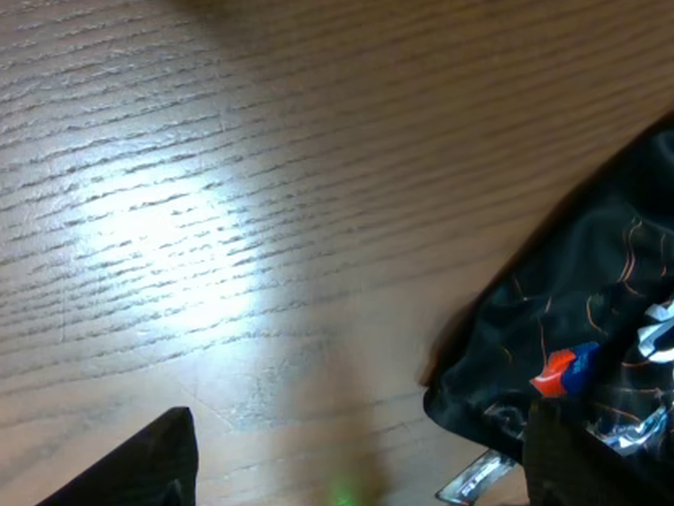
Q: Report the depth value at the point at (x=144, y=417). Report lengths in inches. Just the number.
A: 8.3
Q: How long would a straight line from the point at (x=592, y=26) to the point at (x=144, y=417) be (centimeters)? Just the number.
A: 21.4
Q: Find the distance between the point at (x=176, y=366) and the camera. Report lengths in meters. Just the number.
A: 0.200
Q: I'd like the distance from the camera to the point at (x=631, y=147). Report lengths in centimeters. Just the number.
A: 19.1
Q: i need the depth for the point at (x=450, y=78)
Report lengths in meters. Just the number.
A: 0.161
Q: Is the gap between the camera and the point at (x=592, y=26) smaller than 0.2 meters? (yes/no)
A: Yes
